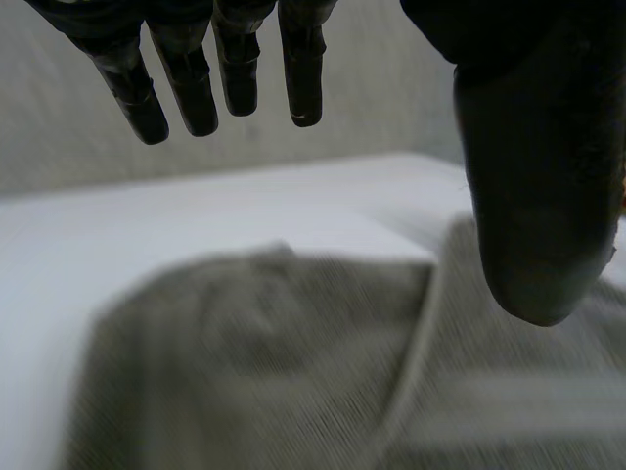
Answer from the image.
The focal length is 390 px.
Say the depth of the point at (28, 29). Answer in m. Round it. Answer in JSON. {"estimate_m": 0.50}
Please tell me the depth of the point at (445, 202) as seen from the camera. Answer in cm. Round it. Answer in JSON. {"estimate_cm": 64}
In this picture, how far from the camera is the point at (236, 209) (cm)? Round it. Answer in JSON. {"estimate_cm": 58}
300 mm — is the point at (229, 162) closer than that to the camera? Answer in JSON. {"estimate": false}
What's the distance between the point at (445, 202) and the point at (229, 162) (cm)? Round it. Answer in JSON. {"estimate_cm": 40}
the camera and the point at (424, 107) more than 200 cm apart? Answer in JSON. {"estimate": false}
